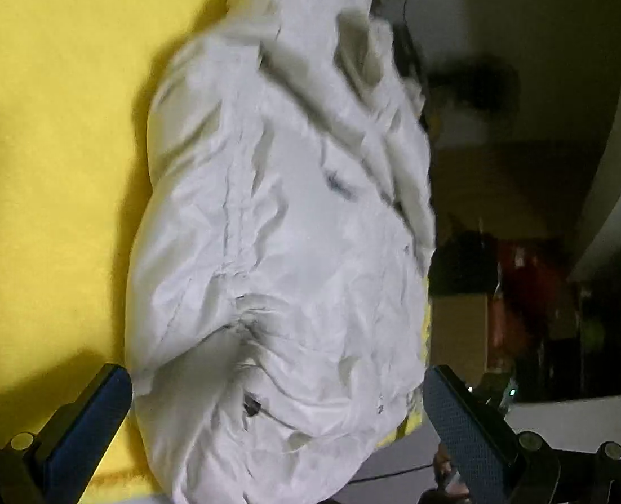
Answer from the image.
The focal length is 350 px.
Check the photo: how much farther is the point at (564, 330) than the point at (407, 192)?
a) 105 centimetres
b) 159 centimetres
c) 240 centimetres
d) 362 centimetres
b)

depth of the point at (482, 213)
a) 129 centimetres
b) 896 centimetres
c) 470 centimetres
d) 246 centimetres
d)

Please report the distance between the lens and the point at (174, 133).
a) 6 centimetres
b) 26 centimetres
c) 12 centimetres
c)

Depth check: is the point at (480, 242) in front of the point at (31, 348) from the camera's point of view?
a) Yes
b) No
b)

